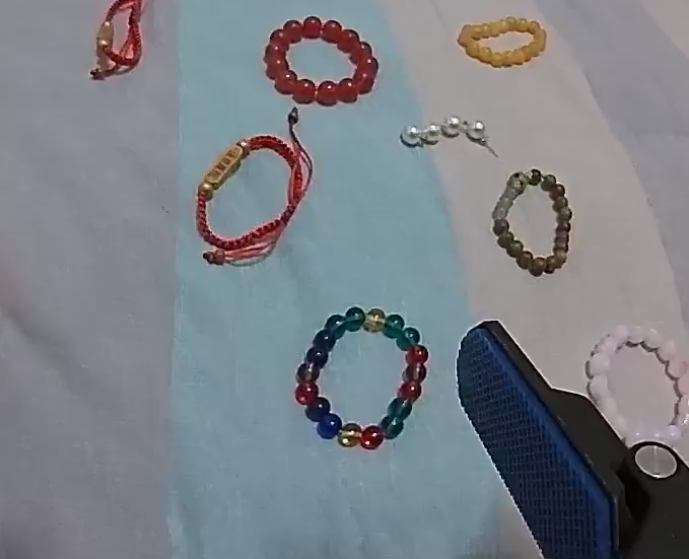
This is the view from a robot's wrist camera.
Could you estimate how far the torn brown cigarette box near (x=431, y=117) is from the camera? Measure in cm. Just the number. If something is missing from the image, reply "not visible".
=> not visible
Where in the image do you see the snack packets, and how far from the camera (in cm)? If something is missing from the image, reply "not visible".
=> not visible
